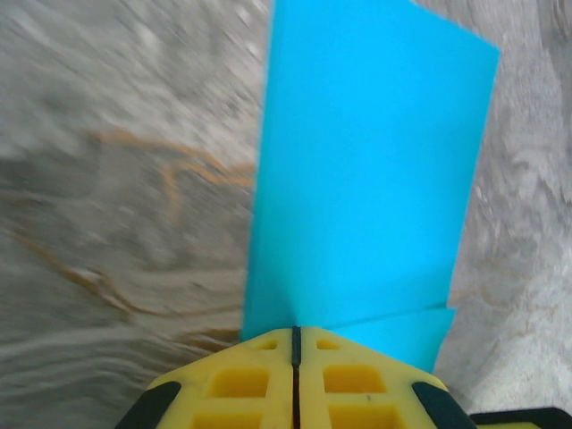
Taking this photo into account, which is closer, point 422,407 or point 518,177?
point 422,407

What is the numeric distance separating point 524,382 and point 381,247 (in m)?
0.211

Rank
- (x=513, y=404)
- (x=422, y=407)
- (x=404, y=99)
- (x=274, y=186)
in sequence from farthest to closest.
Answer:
(x=513, y=404) → (x=404, y=99) → (x=274, y=186) → (x=422, y=407)

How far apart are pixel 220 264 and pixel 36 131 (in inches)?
1.64

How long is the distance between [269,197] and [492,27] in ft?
0.389

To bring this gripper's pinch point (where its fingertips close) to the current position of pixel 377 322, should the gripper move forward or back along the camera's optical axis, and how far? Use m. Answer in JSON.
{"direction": "forward", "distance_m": 0.023}

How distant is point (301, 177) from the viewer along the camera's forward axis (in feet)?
0.282

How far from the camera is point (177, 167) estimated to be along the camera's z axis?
6.8cm

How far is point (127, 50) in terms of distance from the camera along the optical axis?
6.0cm

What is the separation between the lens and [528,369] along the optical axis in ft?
0.782

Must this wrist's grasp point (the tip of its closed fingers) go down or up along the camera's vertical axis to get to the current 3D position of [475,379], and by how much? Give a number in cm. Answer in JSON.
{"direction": "down", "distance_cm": 5.1}

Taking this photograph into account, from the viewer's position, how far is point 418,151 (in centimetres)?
11.4

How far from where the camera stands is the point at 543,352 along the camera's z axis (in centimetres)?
25.5

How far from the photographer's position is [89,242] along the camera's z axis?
0.061m

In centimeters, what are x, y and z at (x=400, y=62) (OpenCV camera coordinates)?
(3.2, -4.4, 10.1)

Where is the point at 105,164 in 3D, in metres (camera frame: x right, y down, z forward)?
(-0.032, -0.009, 0.061)

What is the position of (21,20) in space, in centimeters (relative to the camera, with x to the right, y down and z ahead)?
(-3.9, -2.8, 5.1)

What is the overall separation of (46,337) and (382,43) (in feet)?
0.335

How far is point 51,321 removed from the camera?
0.195 feet

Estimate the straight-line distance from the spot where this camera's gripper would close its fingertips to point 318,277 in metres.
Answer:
0.019

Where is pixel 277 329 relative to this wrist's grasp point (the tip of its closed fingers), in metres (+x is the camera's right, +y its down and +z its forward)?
(-0.005, -0.007, -0.006)

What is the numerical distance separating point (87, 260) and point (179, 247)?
0.055 ft

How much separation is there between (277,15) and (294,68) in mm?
11

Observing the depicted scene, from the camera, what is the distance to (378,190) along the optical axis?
10.4 centimetres

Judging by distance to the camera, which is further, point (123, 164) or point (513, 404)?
point (513, 404)

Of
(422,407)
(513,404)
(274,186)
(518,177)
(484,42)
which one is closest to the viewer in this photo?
(422,407)

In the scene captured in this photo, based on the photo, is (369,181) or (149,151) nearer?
(149,151)
